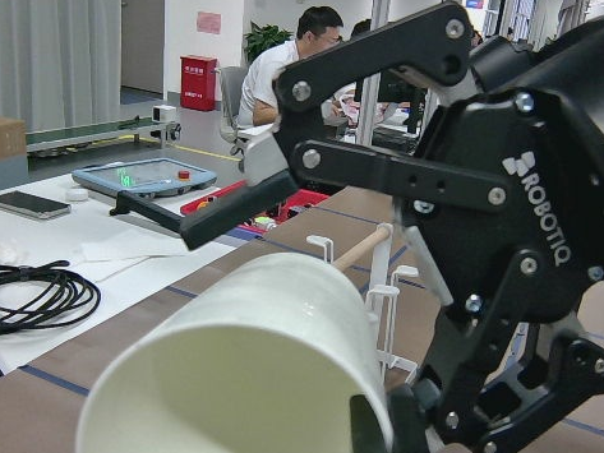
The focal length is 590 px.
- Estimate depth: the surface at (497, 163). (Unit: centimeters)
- 18.1 centimetres.
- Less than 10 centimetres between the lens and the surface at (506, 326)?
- No.
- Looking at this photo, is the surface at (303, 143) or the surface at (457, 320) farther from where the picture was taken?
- The surface at (457, 320).
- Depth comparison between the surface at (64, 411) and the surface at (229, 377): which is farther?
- The surface at (64, 411).
